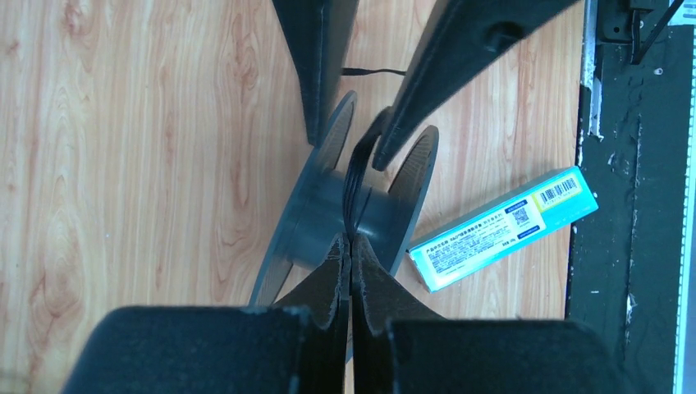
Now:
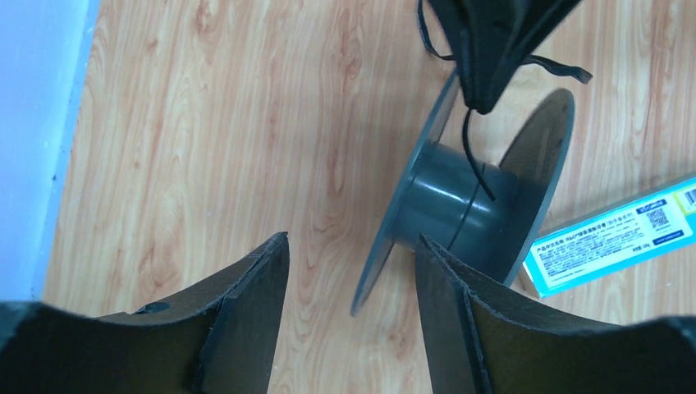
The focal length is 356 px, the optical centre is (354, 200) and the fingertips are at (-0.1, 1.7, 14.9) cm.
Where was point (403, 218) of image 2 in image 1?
[297, 242]
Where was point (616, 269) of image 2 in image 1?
[492, 261]
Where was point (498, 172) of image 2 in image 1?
[380, 198]
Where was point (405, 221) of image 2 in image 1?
[299, 245]
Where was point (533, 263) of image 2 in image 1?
[424, 263]
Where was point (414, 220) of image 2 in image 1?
[307, 244]
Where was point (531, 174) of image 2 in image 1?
[407, 198]
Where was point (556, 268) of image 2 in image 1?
[443, 265]
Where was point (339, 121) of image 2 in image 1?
[239, 133]
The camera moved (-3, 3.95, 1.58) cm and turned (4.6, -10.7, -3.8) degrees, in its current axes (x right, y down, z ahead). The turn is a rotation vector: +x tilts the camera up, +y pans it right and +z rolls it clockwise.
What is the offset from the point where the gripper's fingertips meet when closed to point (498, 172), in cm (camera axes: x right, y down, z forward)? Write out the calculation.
Same point in image 1: (380, 198)
Lens distortion: small
With the camera's turn undone = (380, 198) rotated by (-4.6, 10.7, 3.8) degrees = (448, 231)
Parallax in y = 231 − 172 = 59 px
Pixels from centre = 231 − 200 = 31 px
Depth = (focal length × move down − pixels from centre × move ahead) / parallax = (356 × 3.95 − 31 × 1.58) / 59 = (1406.2 − 48.98) / 59 = 1357.22 / 59 = 23.0 cm
Right of the camera = (x − centre x) × depth / focal length = (498 − 354) × 23.0 / 356 = 9.3 cm
Down from the camera = (y − centre y) × depth / focal length = (172 − 200) × 23.0 / 356 = -1.8 cm
Offset = (right, down, depth) − fingertips = (9.3, -1.8, 23.0) − (-0.1, 1.7, 14.9) = (9.4, -3.5, 8.1) cm
Between the fingers? no
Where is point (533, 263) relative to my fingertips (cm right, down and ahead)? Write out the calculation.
Same point in image 1: (424, 263)
Lens distortion: small
With the camera's turn undone = (424, 263) rotated by (-4.6, 10.7, 3.8) degrees = (493, 305)
Parallax in y = 305 − 263 = 42 px
Pixels from centre = 305 − 200 = 105 px
Depth = (focal length × move down − pixels from centre × move ahead) / parallax = (356 × 3.95 − 105 × 1.58) / 42 = (1406.2 − 165.9) / 42 = 1240.3 / 42 = 29.5 cm
Right of the camera ≈ 15.0 cm
Down from the camera ≈ 5.3 cm
Offset = (right, down, depth) − fingertips = (15.0, 5.3, 29.5) − (-0.1, 1.7, 14.9) = (15.1, 3.6, 14.6) cm
Between the fingers? no
